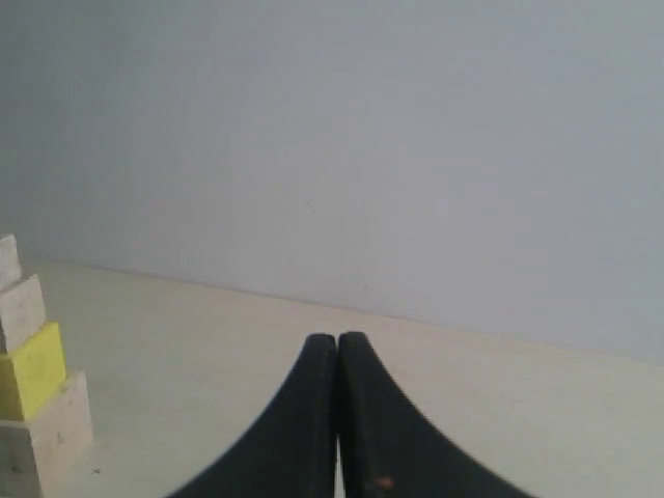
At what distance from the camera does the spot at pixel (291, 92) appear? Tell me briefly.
Looks like 68.3 centimeters.
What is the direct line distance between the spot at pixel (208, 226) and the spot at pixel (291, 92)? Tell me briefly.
Estimated: 24.6 centimeters.
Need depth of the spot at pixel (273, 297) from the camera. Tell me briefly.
Close to 79.8 centimeters.
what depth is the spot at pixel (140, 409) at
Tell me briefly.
Somewhere near 54.3 centimeters.
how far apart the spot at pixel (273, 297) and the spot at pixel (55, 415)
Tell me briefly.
Around 38.7 centimeters.
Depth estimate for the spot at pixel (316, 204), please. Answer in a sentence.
The depth is 72.7 centimeters.
